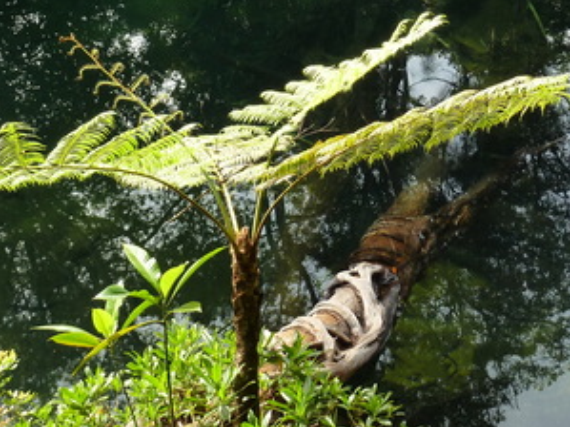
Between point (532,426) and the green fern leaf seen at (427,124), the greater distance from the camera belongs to point (532,426).
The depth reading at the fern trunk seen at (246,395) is 4.10 m.
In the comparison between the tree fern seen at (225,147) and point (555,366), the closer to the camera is the tree fern seen at (225,147).
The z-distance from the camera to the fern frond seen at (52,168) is 4.29 m.
